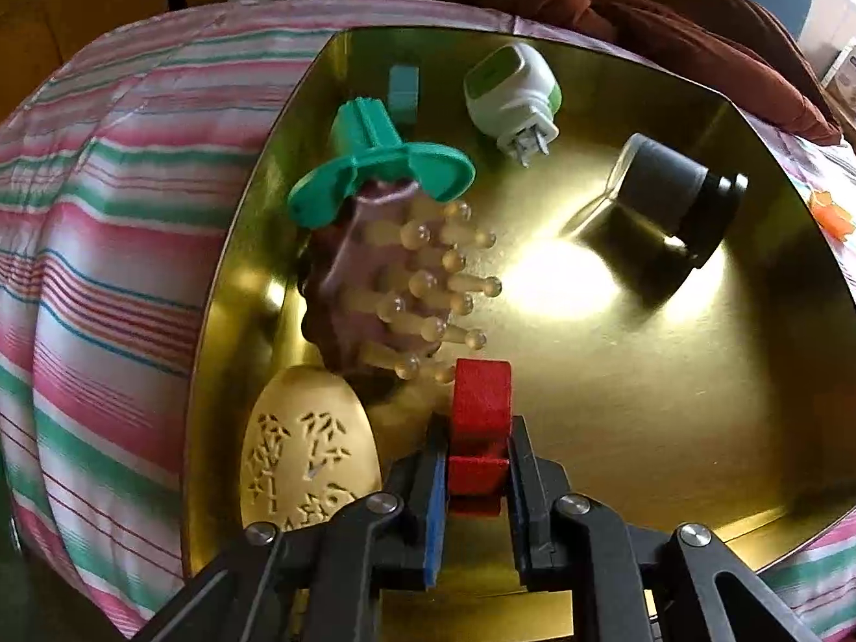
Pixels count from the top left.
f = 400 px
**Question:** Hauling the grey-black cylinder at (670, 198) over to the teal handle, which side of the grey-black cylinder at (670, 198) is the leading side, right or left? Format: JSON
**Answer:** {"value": "left"}

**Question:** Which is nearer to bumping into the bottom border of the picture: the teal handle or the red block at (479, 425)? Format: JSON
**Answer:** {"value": "the red block"}

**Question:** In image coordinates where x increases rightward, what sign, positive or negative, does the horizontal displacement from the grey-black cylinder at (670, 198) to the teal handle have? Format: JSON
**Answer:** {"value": "negative"}

